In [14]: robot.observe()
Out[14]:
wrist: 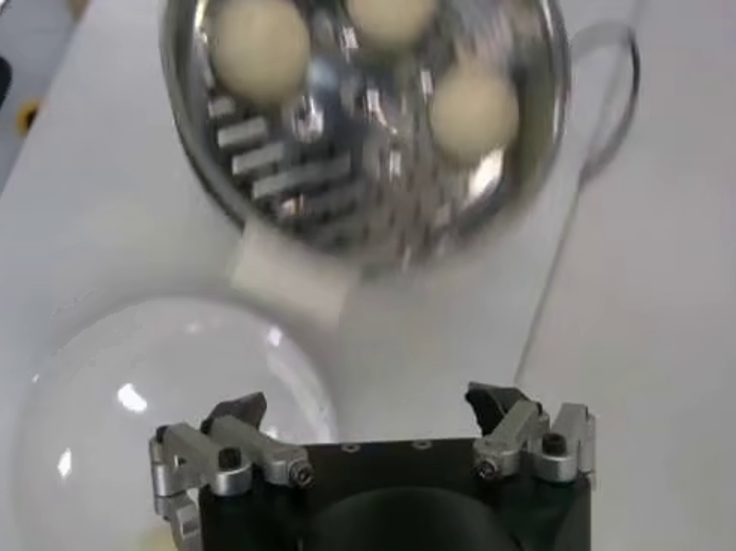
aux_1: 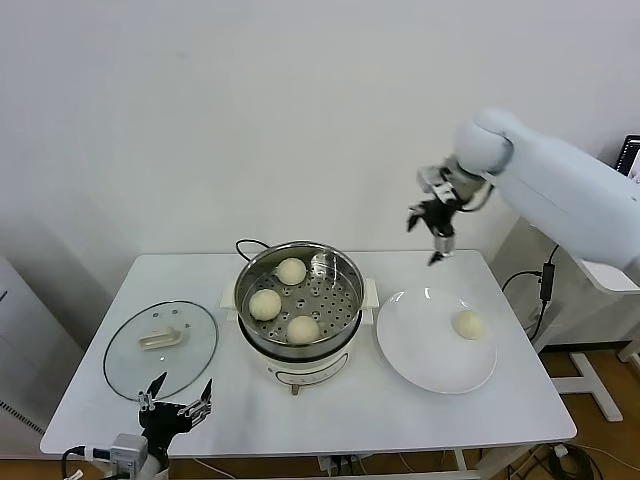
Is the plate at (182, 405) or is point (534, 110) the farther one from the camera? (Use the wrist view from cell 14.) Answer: the plate at (182, 405)
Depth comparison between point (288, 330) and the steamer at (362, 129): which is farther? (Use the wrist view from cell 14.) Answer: point (288, 330)
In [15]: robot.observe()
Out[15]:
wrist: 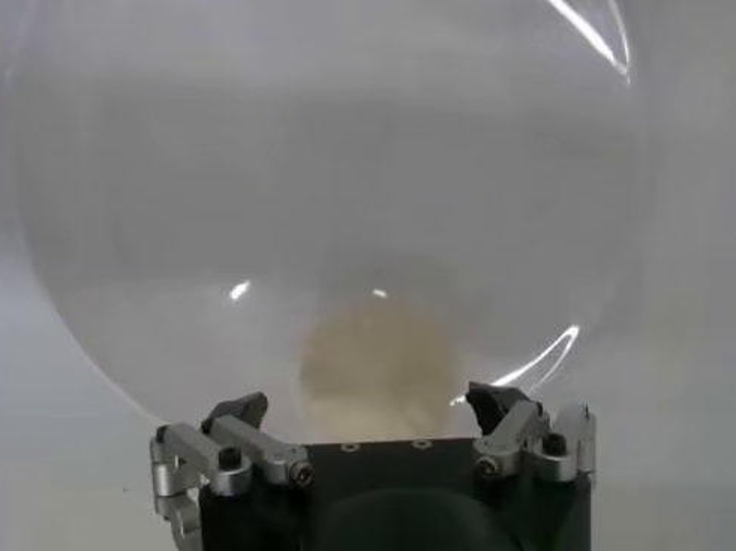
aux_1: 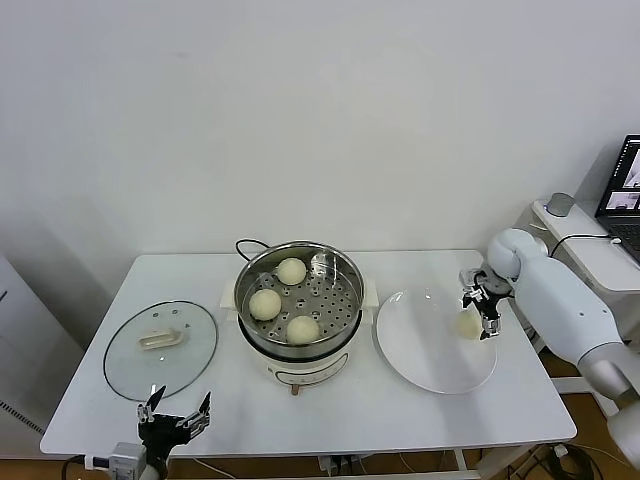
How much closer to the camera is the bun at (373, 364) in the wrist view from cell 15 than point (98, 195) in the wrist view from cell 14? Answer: 21 centimeters
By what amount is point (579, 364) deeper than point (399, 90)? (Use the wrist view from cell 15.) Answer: 4 centimeters
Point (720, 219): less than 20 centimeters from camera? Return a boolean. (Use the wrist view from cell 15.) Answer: false
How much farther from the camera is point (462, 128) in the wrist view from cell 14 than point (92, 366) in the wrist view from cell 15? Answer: 16 centimeters
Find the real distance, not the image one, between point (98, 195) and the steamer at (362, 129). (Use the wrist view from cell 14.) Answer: 28 centimeters
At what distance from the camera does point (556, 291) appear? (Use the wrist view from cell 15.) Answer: 29 centimeters
